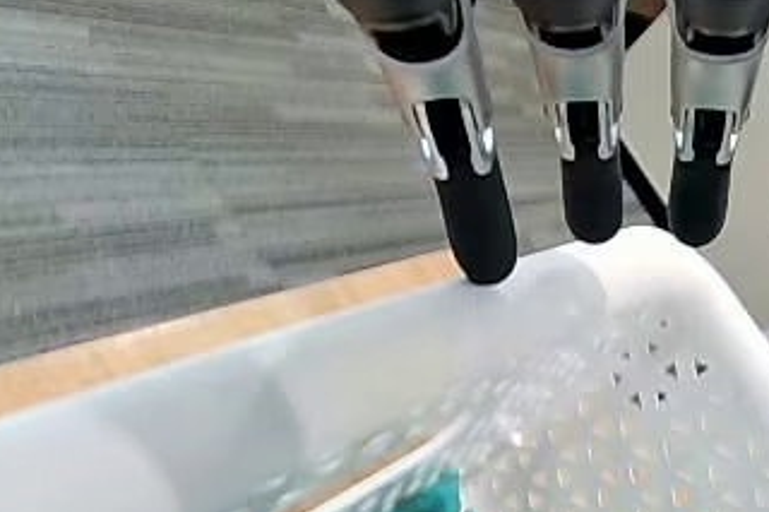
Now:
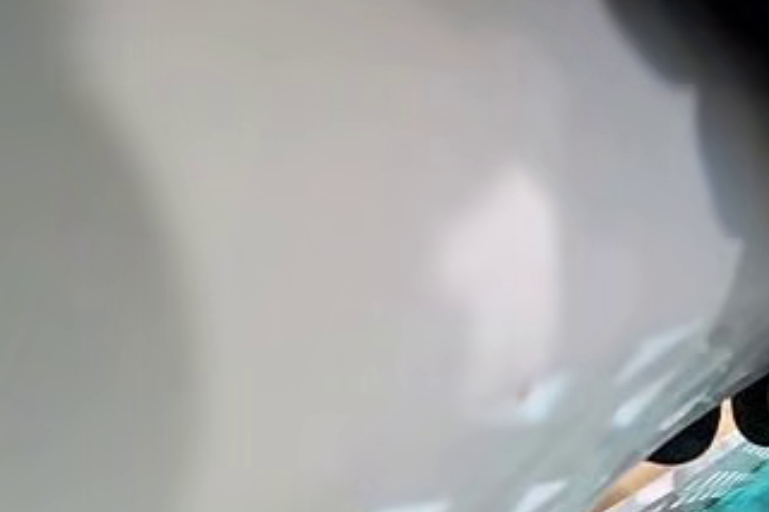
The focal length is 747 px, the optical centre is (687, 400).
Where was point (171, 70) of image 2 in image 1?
out of view
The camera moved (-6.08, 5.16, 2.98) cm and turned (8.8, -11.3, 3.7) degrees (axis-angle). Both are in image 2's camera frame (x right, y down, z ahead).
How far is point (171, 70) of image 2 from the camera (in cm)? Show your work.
Match in image 1: out of view, so can't triangulate
Estimated depth ≈ 3.3 cm
